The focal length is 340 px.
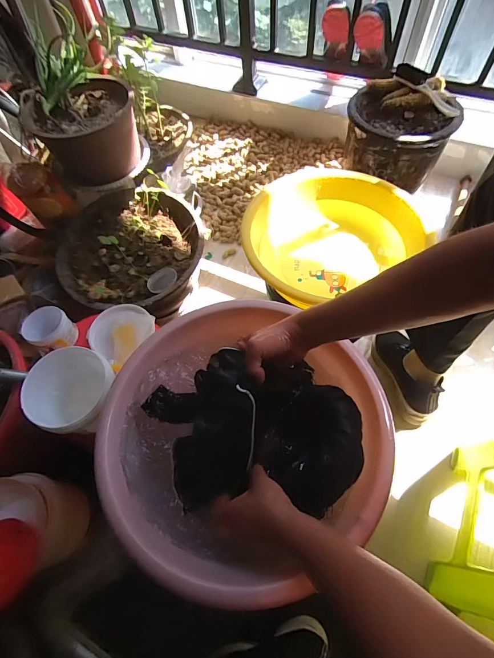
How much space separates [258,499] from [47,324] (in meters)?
0.504

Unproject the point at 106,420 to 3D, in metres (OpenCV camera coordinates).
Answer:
(-0.195, 0.127, 0.468)

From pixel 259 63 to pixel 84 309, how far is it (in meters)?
1.091

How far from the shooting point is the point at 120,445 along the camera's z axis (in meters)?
0.454

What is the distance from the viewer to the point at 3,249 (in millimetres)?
994

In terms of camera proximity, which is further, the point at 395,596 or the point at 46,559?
the point at 46,559

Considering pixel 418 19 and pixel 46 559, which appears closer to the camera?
pixel 46 559

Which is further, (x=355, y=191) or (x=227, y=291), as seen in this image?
(x=227, y=291)

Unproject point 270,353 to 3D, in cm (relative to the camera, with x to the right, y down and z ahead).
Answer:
(2.9, 2.9, 40.9)

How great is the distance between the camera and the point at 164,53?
1.341 meters

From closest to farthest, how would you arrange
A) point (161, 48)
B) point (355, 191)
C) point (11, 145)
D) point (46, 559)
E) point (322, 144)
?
point (46, 559)
point (355, 191)
point (11, 145)
point (322, 144)
point (161, 48)

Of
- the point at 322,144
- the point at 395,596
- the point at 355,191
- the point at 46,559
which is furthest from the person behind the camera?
the point at 322,144

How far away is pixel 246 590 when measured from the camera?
0.340 m

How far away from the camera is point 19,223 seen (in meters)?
0.849

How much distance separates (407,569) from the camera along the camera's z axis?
637 millimetres

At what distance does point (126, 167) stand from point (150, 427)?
24.35 inches

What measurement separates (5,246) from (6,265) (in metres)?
0.228

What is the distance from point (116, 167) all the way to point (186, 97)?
31.63 inches

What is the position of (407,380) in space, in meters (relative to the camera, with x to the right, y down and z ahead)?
(0.345, 0.110, 0.723)

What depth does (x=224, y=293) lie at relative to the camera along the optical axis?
0.963 meters

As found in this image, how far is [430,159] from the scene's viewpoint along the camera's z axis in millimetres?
789

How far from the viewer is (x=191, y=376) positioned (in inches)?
20.28

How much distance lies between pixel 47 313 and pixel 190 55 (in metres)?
1.253
